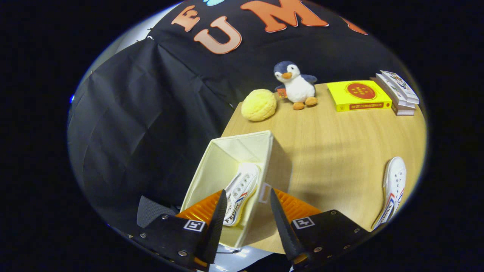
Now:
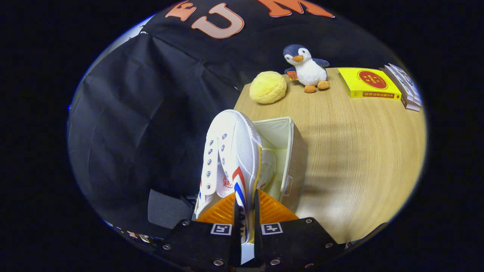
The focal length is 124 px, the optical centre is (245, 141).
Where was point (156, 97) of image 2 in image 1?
[155, 108]
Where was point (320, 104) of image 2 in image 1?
[307, 120]
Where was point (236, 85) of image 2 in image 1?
[232, 102]
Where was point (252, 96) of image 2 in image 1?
[244, 113]
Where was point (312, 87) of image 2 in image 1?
[300, 103]
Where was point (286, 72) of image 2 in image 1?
[277, 90]
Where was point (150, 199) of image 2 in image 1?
[141, 204]
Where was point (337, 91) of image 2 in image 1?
[324, 107]
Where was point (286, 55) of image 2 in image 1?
[276, 72]
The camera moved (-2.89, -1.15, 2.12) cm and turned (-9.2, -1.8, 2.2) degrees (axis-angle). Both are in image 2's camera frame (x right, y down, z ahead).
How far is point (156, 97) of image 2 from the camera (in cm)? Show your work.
In image 1: (155, 108)
Lens distortion: too large to triangulate
Estimated depth ≈ 63.4 cm
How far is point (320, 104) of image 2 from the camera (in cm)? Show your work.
In image 1: (307, 120)
Lens distortion: too large to triangulate
Estimated depth ≈ 36.1 cm
